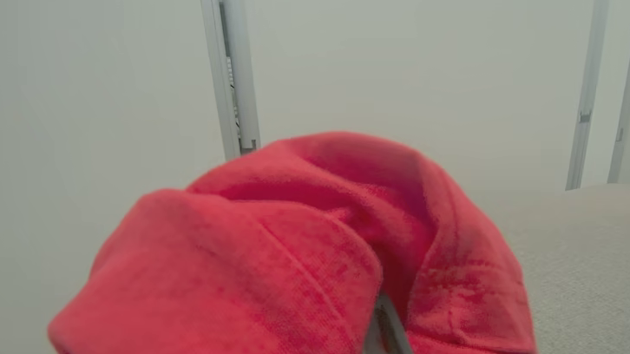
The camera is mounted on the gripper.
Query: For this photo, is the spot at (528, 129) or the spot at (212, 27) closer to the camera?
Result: The spot at (212, 27)
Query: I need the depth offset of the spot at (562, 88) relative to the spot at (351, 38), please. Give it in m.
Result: Roughly 0.251m
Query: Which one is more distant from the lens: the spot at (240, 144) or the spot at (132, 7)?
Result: The spot at (240, 144)
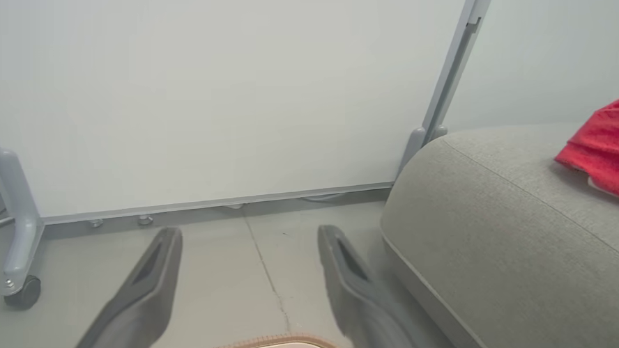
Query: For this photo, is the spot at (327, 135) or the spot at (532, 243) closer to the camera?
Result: The spot at (532, 243)
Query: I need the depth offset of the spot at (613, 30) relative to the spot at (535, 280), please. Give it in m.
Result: Roughly 0.604m
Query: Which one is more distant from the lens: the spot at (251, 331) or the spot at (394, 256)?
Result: The spot at (394, 256)
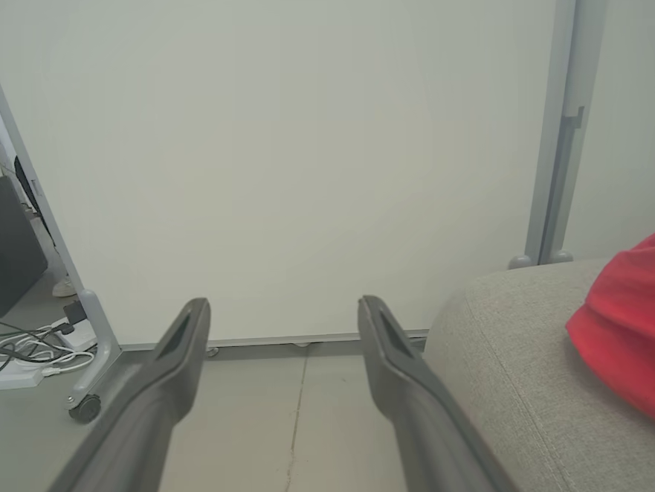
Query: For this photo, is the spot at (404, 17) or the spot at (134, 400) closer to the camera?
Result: The spot at (134, 400)
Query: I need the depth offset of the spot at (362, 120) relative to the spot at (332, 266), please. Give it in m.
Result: Roughly -0.122m
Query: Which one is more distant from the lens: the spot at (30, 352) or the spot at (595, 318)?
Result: The spot at (30, 352)
